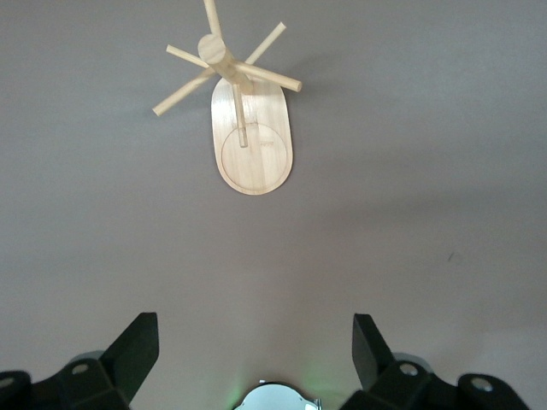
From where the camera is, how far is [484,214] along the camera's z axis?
619 millimetres

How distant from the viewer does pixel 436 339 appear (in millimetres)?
680

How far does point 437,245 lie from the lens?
63.5 centimetres

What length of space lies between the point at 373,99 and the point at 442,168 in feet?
0.587

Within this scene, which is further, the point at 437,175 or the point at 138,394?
the point at 138,394

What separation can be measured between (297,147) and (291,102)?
7.9cm

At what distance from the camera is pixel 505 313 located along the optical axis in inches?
26.17

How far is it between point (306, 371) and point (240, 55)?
638 millimetres

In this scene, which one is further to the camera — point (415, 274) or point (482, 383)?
point (415, 274)

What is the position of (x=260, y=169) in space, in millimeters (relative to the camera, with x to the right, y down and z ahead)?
(-29, -70, 595)

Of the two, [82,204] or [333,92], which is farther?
[82,204]

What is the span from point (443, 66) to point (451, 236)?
0.308 meters

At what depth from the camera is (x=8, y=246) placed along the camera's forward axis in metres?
0.647

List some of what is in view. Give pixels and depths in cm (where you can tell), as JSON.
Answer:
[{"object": "brown table", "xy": [427, 171], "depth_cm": 60.3}, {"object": "rack", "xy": [249, 145]}]

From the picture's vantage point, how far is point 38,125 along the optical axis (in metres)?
0.593

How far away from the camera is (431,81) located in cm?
56.7

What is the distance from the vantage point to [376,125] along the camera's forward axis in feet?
1.921

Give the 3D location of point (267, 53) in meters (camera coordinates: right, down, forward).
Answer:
(-0.014, -0.264, 0.561)
